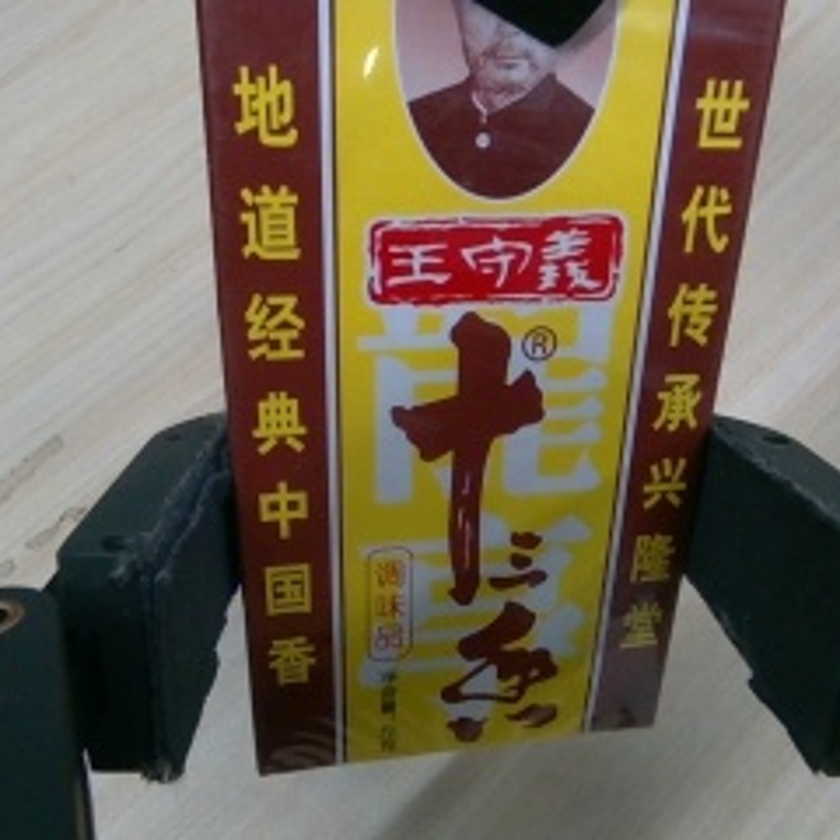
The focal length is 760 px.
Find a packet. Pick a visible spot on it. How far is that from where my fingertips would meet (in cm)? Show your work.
Where the fingertips would meet: pixel (464, 470), depth ≈ 11.4 cm
Packet: pixel (477, 183), depth ≈ 7.4 cm
Ahead = object depth - fingertip depth = 7.4 - 11.4 = -4.0 cm
Right of the fingertips ≈ -0.2 cm
Down from the fingertips ≈ -3.0 cm
Straight-line distance = √(ahead² + right² + down²) = √((-4.0)² + (-0.2)² + (-3.0)²) = 5.0 cm
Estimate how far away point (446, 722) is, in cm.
9.6
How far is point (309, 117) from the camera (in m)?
0.069
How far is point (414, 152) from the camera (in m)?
0.072
